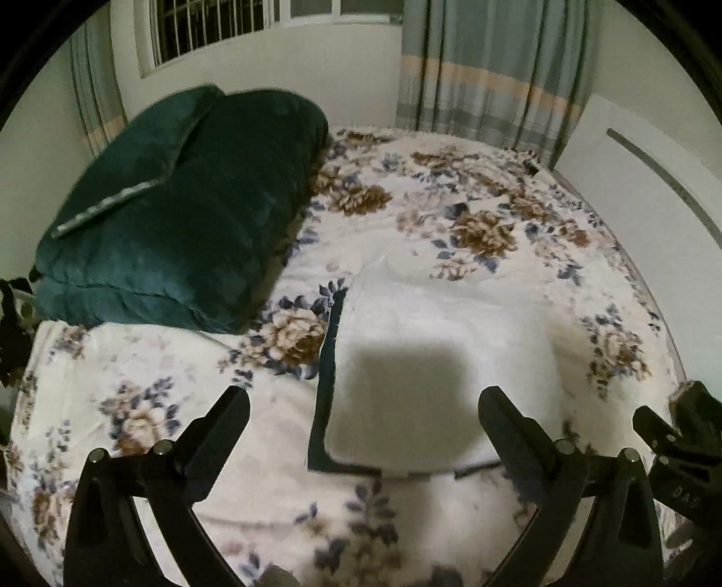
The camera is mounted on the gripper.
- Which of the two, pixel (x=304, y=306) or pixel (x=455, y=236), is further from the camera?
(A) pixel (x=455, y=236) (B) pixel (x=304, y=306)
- (A) pixel (x=455, y=236)
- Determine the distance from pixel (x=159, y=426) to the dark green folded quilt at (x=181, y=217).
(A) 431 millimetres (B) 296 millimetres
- (B) 296 millimetres
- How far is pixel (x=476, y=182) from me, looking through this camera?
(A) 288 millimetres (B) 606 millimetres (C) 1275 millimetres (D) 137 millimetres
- (B) 606 millimetres
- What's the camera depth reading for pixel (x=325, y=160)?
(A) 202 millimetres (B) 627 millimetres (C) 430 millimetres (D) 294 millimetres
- (B) 627 millimetres
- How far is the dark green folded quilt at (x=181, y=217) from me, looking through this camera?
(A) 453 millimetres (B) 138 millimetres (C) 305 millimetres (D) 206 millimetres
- (C) 305 millimetres
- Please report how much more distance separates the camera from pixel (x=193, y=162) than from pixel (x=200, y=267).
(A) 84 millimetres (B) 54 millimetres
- (B) 54 millimetres
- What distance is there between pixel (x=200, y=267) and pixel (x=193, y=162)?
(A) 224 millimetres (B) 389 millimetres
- (A) 224 millimetres
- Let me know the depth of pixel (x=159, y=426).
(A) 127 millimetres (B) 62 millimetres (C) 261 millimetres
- (C) 261 millimetres
